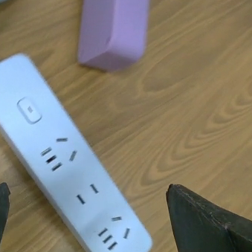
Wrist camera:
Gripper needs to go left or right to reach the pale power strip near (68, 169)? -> left
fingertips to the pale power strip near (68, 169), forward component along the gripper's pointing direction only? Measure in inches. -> 1.6
